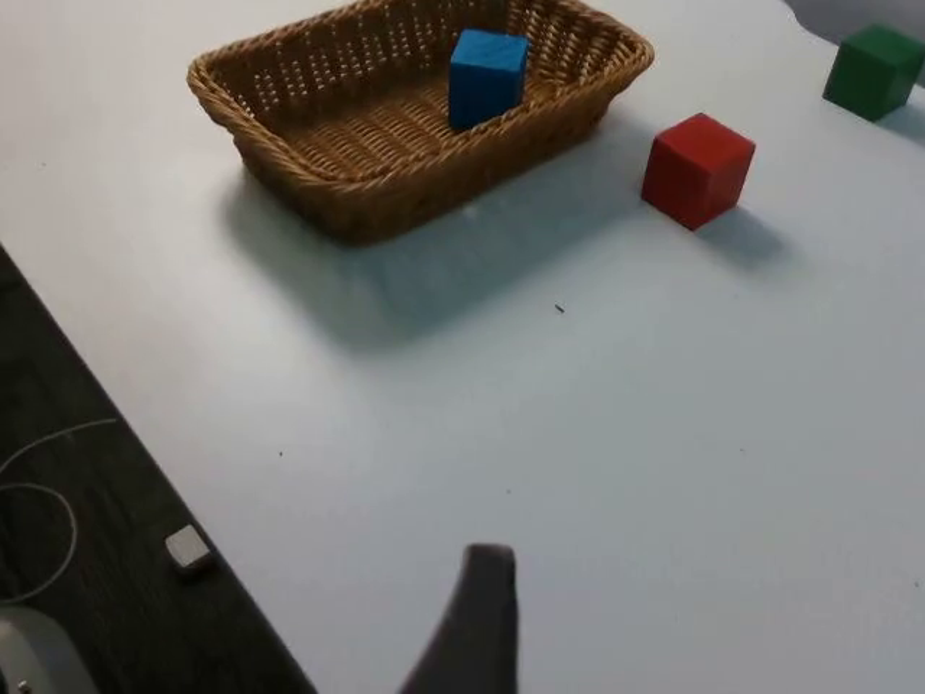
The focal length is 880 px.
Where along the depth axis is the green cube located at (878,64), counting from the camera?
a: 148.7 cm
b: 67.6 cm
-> b
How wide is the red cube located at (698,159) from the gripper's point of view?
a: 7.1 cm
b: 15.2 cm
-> a
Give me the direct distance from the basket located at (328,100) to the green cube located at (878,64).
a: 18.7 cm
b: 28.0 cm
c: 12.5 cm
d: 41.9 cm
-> d
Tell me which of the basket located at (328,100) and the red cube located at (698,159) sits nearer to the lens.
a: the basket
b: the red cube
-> b
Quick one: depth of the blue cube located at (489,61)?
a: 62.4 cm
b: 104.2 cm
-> a
